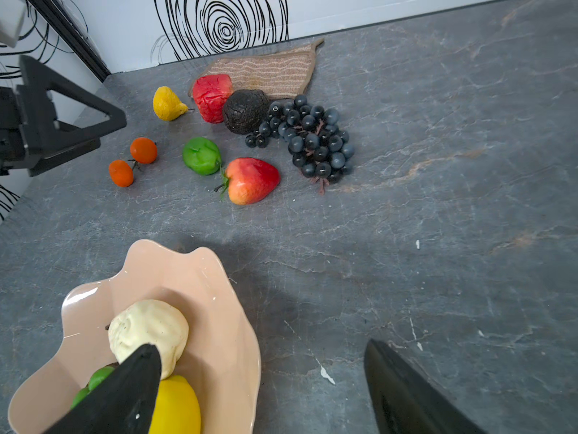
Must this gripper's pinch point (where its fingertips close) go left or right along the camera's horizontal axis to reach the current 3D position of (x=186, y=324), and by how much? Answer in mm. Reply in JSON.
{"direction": "left", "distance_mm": 95}

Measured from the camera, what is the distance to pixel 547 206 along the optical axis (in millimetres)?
257

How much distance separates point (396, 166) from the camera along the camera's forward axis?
1.017 feet

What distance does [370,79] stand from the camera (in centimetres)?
38.7

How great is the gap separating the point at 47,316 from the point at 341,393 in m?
0.41

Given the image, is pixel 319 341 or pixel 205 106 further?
pixel 205 106

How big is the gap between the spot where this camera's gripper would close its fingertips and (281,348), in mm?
168

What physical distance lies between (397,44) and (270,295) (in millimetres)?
415

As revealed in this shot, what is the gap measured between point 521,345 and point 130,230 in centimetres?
46.4

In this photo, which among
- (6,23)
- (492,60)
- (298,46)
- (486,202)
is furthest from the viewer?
(298,46)

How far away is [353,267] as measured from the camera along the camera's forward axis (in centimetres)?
26.7

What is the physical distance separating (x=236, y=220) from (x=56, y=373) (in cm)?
24.5

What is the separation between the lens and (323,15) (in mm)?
485

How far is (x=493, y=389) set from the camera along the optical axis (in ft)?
0.68

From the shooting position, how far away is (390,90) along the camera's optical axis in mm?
368

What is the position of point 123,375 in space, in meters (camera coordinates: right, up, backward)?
(-0.050, -0.045, -0.068)

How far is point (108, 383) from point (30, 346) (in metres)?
0.41

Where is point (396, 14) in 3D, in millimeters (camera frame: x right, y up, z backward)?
(192, 344, -463)

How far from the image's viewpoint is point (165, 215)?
1.170 feet

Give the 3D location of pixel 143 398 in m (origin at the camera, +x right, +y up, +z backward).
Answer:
(-0.049, -0.057, -0.077)

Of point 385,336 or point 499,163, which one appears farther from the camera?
point 499,163

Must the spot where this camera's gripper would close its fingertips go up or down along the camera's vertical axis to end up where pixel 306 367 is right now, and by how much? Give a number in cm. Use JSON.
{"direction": "down", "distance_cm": 8.3}

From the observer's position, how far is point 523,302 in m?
0.23

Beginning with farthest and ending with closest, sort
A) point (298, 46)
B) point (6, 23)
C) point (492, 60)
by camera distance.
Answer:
point (298, 46) > point (492, 60) > point (6, 23)

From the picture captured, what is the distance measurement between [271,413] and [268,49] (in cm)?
55.7

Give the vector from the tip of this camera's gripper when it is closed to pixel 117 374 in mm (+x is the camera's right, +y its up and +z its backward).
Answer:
(-40, 5, 26)
